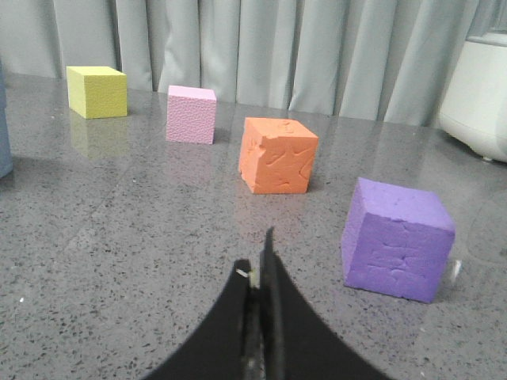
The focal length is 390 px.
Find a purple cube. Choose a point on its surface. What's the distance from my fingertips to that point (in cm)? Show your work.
Where the fingertips would meet: pixel (261, 287), depth ≈ 11.7 cm
Purple cube: pixel (400, 231), depth ≈ 25.1 cm
Forward = object depth - fingertip depth = 25.1 - 11.7 = 13.4 cm
Right of the fingertips ≈ 9.2 cm
Down from the fingertips ≈ 0.1 cm
Straight-line distance = √(forward² + right² + down²) = √(13.4² + 9.2² + 0.1²) = 16.3 cm
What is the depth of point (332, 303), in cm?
25.4
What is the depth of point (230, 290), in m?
0.093
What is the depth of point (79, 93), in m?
0.537
